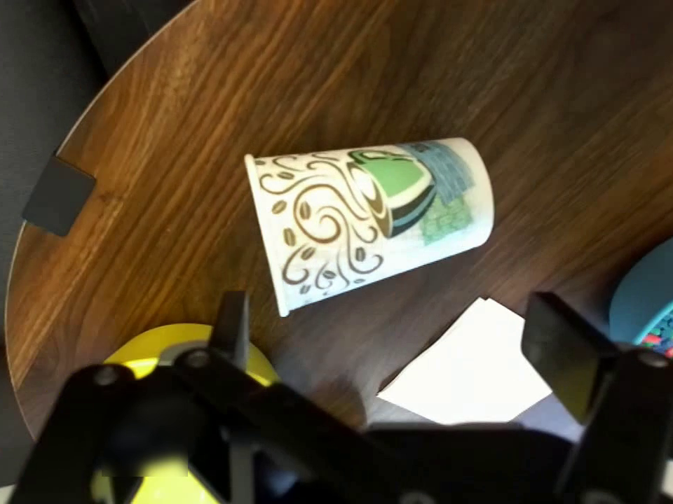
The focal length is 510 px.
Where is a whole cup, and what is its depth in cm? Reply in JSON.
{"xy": [374, 217], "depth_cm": 21.6}
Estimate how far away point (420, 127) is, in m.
0.29
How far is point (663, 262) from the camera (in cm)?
31.8
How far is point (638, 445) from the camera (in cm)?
8.2
